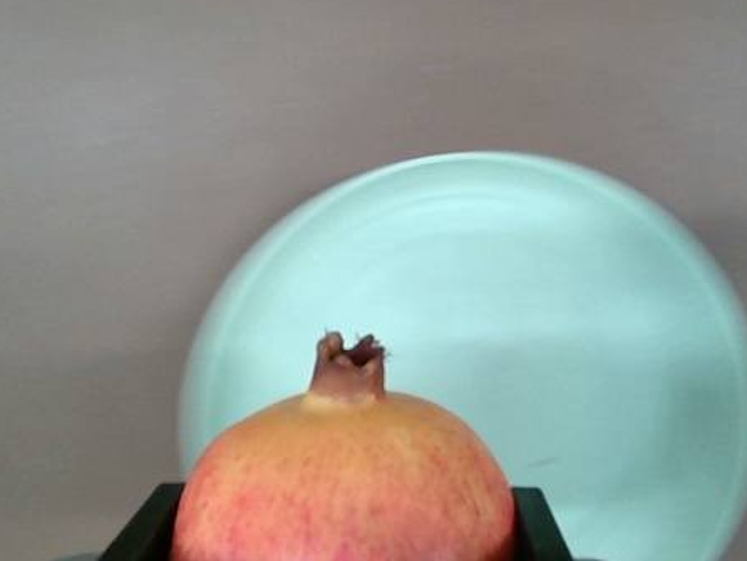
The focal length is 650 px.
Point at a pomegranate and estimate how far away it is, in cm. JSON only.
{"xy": [344, 528], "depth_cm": 11.1}
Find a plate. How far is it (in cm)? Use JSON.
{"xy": [536, 302], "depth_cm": 27.6}
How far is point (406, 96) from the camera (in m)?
0.268
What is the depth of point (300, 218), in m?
0.248
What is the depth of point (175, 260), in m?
0.279
